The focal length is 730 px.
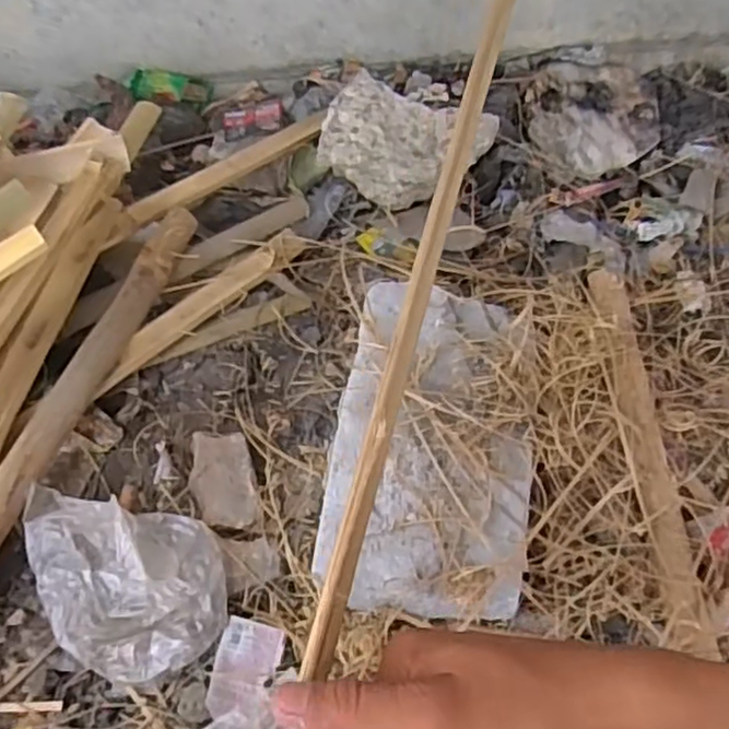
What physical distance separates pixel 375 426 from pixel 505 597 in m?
0.415

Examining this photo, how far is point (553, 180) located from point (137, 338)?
62.0 cm

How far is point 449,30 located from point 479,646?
3.218ft

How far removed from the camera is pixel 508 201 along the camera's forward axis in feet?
3.364

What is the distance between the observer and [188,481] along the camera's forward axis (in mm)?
773

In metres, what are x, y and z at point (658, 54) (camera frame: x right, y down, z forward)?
(0.470, -0.496, 1.169)

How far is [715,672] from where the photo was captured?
25.2 cm

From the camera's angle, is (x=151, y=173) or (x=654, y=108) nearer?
(x=151, y=173)

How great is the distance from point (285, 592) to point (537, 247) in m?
0.571

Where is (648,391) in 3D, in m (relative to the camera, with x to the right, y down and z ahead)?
(0.315, 0.030, 0.809)

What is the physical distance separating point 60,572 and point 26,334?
258 mm

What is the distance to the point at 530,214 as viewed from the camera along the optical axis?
101.6cm

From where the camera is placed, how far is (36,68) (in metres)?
1.001

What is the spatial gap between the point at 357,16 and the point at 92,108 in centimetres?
40.4

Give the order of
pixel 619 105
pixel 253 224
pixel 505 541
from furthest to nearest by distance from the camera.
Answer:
pixel 619 105
pixel 253 224
pixel 505 541

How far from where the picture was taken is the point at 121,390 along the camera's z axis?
0.832 metres

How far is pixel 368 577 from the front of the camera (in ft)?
2.200

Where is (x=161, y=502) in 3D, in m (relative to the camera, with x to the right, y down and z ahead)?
(-0.214, 0.145, 0.760)

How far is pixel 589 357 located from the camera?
76.3 cm

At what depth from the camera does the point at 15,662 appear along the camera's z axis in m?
0.676

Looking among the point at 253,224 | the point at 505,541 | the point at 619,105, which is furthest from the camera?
the point at 619,105

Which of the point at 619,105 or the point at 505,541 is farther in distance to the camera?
the point at 619,105

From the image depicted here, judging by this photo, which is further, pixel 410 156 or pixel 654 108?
pixel 654 108
